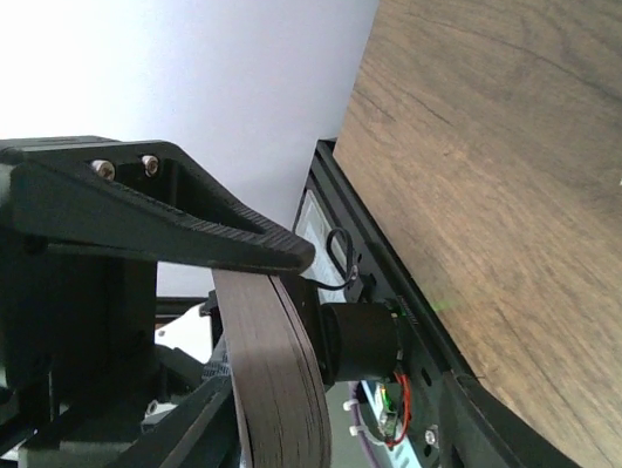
what depth is the spot at <470, 73> at
A: 59.3 cm B: 32.0 cm
Answer: B
How far off is the spot at <328, 12> from whoever took this picture?
A: 50.8 cm B: 154.0 cm C: 268.1 cm D: 88.5 cm
Answer: A
Would you say the spot at <248, 114> is behind the spot at <250, 380>, depth-wise, from the camera's view?
A: No B: Yes
Answer: B
The spot at <564, 429> from the spot at <250, 380>, distance?
A: 2.1 cm B: 9.9 cm C: 4.5 cm D: 21.8 cm
Answer: D
